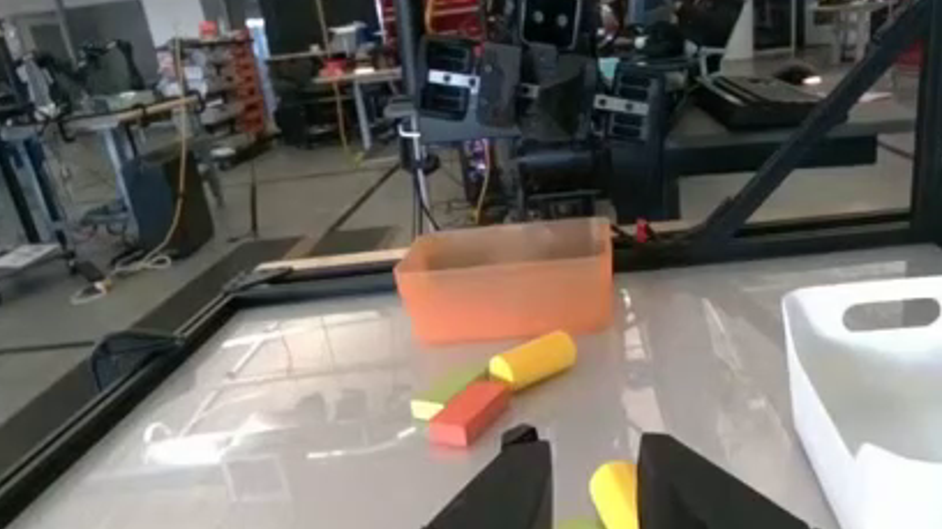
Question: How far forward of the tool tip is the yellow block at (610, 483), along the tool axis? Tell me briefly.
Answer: Around 207 mm forward.

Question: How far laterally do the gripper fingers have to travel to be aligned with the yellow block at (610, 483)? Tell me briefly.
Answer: My estimate is 27 mm to the right.

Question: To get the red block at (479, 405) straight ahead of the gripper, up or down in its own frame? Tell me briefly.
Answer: It's down in the gripper's frame.

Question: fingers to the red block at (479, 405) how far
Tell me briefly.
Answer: The fingertips are 338 mm from the red block at (479, 405).

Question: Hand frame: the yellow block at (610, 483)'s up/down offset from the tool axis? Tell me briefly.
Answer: Go 130 mm down.

